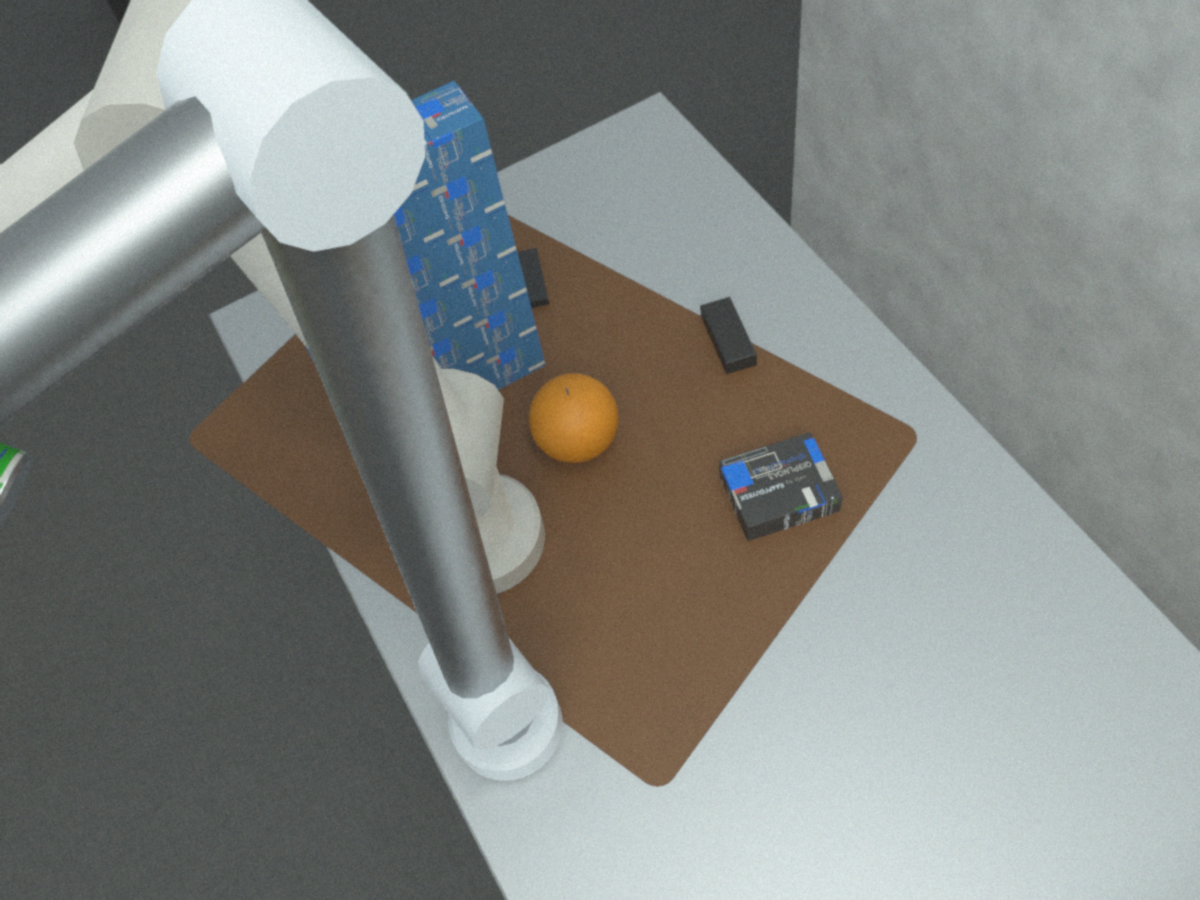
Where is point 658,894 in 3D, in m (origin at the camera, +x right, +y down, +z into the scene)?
(0.044, 0.336, 0.856)

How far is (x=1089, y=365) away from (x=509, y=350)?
619mm

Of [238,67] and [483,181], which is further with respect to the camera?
[483,181]

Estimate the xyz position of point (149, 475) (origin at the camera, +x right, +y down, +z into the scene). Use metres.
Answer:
(-0.877, 0.050, 2.203)

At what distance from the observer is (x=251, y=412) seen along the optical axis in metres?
1.136

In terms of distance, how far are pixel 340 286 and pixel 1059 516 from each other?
29.24 inches

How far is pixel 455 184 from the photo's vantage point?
892 mm

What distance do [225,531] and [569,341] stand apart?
121.3cm

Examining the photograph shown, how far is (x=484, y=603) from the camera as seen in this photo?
0.707m

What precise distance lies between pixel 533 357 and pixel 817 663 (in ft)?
1.315

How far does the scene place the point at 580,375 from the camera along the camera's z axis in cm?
103.4

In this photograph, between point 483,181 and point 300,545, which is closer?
point 483,181

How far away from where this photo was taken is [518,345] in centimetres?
108.1

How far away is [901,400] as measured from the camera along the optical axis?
1063 millimetres

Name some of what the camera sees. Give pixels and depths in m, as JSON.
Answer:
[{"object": "box", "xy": [780, 486], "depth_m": 0.995}]

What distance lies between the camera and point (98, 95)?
558 mm

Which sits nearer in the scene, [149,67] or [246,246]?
[149,67]

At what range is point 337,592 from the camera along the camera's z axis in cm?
202.4
